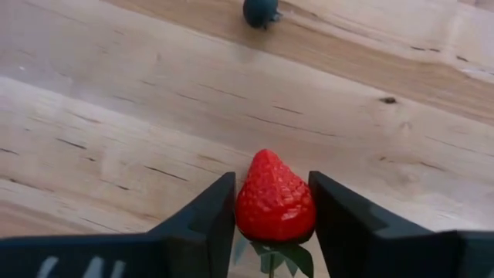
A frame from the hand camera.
grip width for the red strawberry:
1.1 inches.
the red strawberry distance from lens:
3.4 inches.
